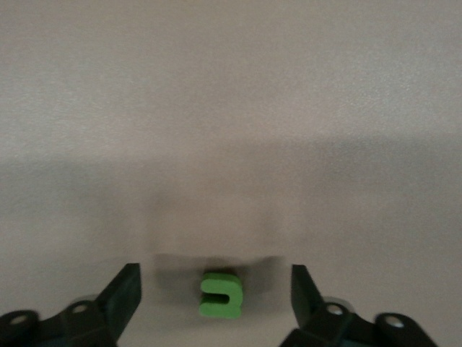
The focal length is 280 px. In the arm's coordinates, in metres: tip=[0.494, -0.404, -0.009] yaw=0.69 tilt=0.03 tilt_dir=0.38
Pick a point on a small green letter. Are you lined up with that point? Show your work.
Small green letter: pixel (221, 288)
Where the gripper would land: (215, 282)
Offset right in the image ≈ 0.003 m
Offset up in the image ≈ 0.001 m
Image right, in the arm's axes = (cos(yaw), sin(yaw)) = (cos(0.69), sin(0.69)) = (0.771, 0.637)
Image up, in the arm's axes = (-sin(yaw), cos(yaw)) = (-0.637, 0.771)
Move = offset right × image right + offset up × image up = 0.003 × (0.771, 0.637) + 0.001 × (-0.637, 0.771) = (0.002, 0.003) m
Goal = tip + move = (0.494, -0.404) + (0.002, 0.003) = (0.496, -0.401) m
Distance to move = √(0.002² + 0.003²) = 0.004 m
Lined up (within 0.02 m)? 0.004 < 0.02, so yes
